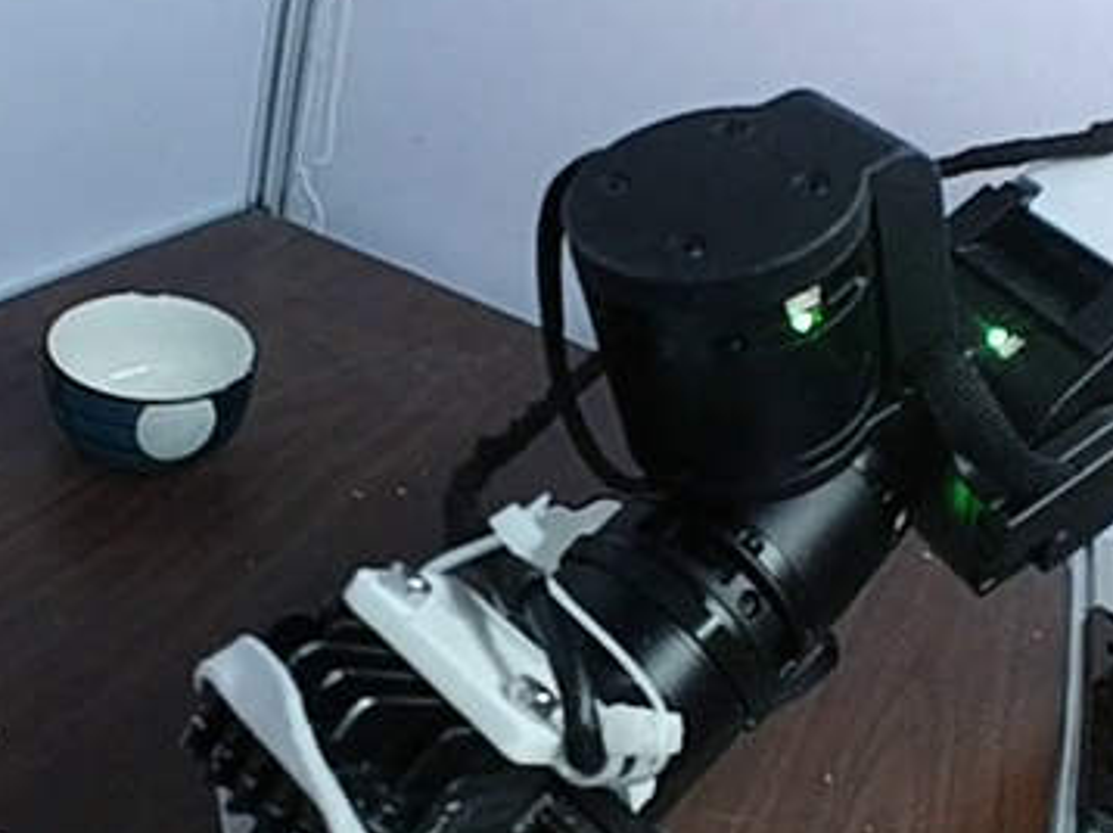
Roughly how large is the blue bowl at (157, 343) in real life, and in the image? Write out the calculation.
Real size: about 10.2 cm
Edge pixels: (48, 382), (250, 382)
Apparent size = 250 - 48 = 202 px
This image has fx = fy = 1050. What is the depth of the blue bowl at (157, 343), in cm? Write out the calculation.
Distance = focal length * real size / apparent size = 1050 * 10.2 / 202 = 53.0 cm
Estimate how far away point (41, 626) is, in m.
0.44
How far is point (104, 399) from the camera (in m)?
0.49
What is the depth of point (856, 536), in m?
0.21
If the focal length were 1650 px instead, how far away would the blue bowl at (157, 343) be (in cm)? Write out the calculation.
Distance = focal length * real size / apparent size = 1650 * 10.2 / 202 = 83.3 cm
